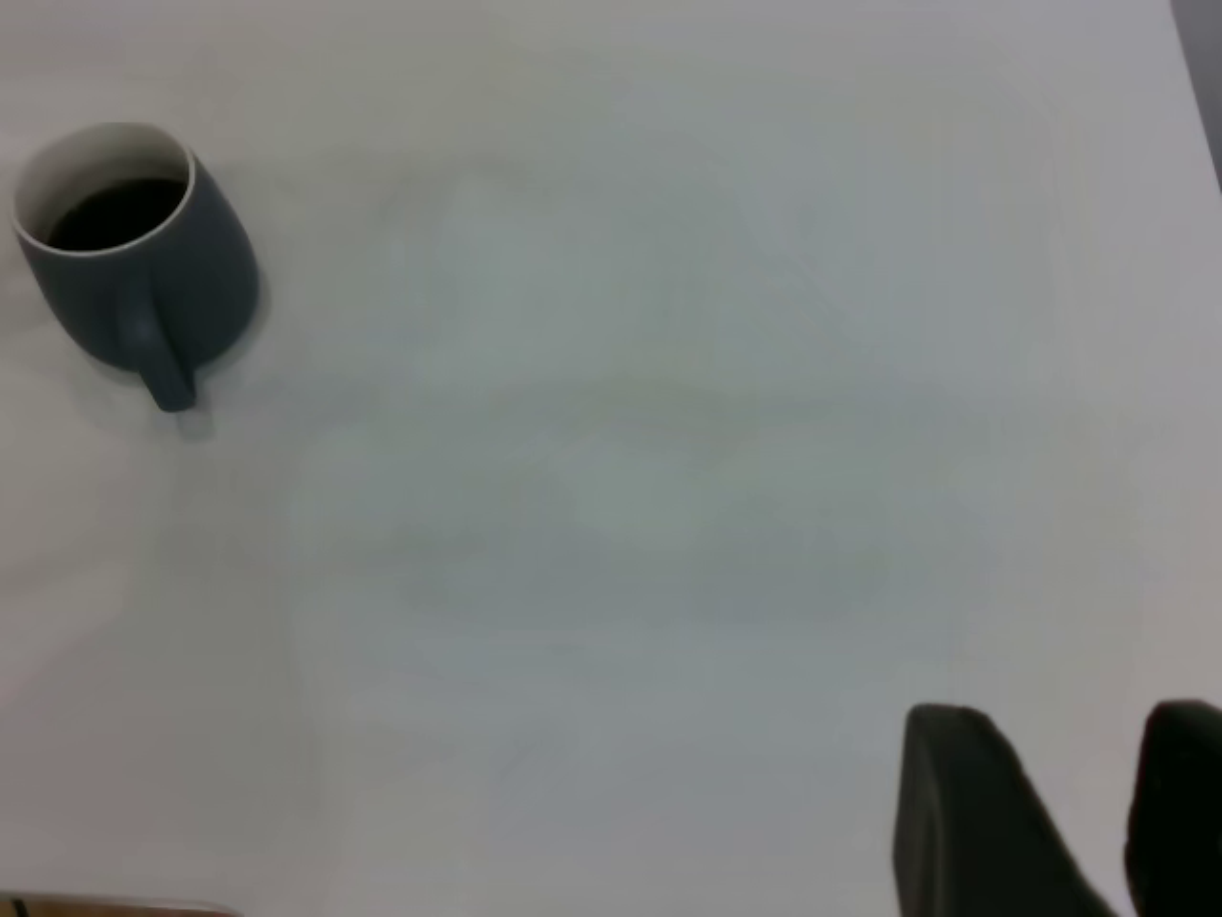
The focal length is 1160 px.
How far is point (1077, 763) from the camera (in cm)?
47.5
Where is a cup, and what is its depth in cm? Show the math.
Pixel: (136, 260)
Opposite edges: (56, 318), (228, 204)
Apparent size = √((228 - 56)² + (318 - 204)²) = 206 px
Physical size ≈ 9.2 cm
Depth = focal length · physical size / apparent size = 1160 · 9.2 / 206 = 51.8 cm
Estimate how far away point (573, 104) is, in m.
0.658
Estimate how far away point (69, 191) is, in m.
0.535
